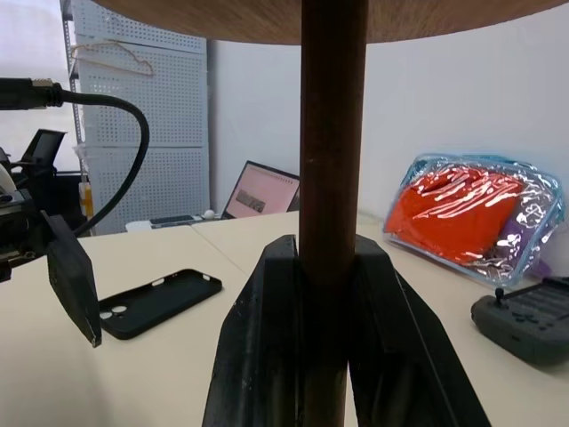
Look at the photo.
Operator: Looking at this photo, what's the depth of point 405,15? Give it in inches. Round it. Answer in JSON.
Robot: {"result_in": 3}
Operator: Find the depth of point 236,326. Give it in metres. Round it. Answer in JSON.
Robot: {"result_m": 0.06}
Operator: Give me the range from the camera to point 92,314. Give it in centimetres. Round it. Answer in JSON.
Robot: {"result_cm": 19}
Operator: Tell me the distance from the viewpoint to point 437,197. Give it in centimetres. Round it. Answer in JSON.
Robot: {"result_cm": 62}
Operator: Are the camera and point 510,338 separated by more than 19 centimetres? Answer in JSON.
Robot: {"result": true}
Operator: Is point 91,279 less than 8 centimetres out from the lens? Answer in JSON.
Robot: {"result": false}
